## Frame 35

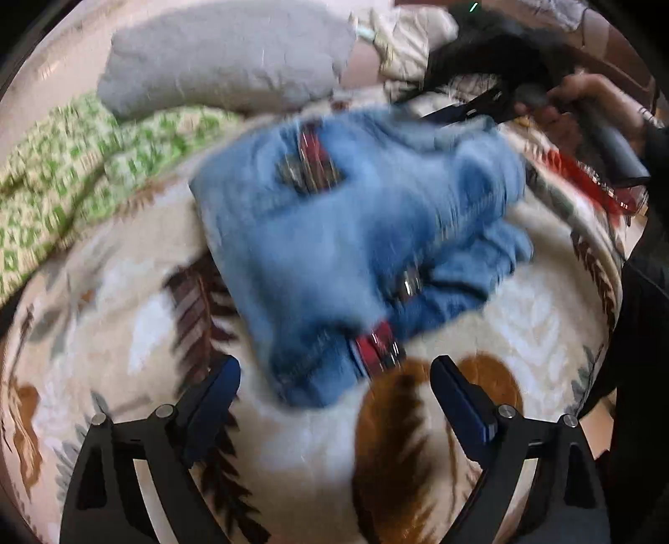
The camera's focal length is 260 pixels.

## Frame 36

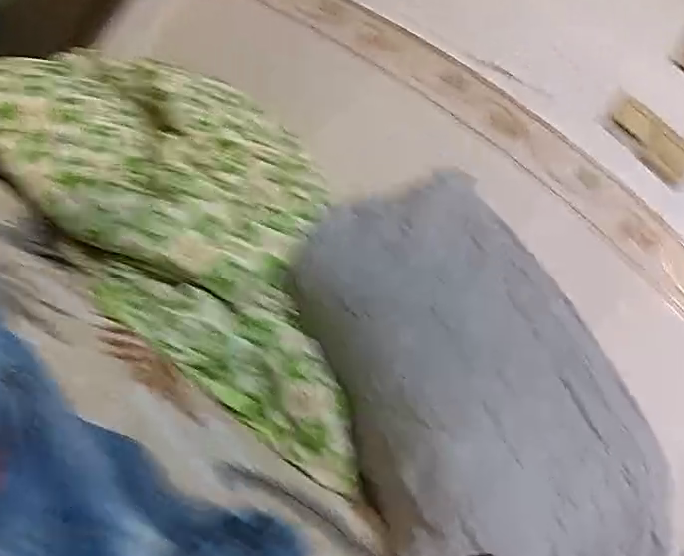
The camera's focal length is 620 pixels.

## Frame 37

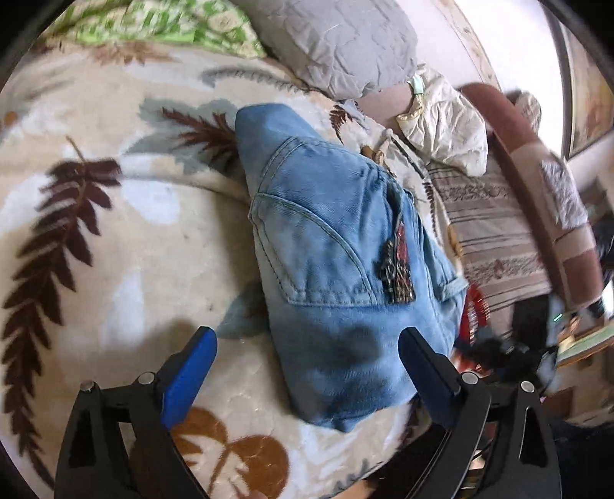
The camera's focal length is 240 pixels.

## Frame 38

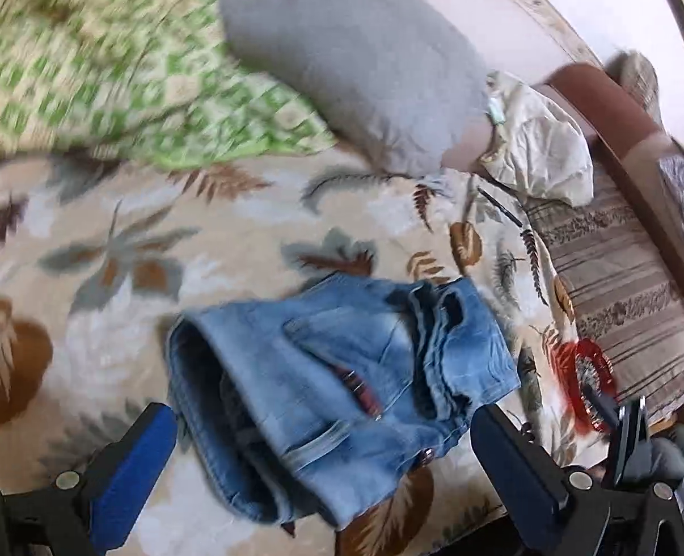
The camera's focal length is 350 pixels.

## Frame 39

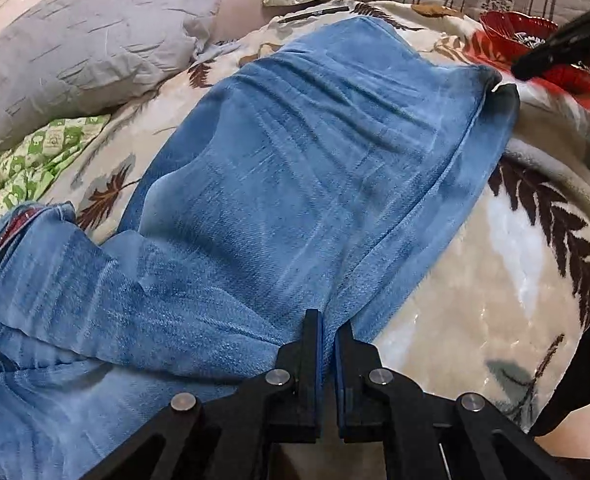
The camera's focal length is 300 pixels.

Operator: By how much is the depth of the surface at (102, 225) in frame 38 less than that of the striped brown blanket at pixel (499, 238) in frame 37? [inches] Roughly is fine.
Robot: 8 inches.
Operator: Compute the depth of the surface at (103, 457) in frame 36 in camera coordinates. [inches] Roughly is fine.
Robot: Approximately 10 inches.
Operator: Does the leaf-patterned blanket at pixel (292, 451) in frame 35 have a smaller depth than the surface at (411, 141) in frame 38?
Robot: Yep.
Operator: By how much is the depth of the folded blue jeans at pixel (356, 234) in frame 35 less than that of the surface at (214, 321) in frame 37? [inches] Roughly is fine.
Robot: 2 inches.
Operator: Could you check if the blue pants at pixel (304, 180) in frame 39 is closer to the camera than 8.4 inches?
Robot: Yep.
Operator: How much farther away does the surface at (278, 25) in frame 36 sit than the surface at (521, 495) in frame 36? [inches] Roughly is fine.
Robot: Approximately 25 inches.
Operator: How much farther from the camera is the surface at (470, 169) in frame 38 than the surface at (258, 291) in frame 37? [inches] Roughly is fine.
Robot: 27 inches.
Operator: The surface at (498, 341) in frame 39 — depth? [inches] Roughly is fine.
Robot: Approximately 5 inches.
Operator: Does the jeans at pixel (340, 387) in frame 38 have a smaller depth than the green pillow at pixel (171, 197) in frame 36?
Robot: Yep.
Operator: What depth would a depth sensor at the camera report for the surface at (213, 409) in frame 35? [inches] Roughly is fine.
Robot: Approximately 3 inches.
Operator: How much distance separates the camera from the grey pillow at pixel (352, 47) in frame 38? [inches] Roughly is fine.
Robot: Approximately 19 inches.
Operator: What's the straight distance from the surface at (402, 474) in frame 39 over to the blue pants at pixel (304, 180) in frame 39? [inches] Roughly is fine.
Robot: Approximately 6 inches.
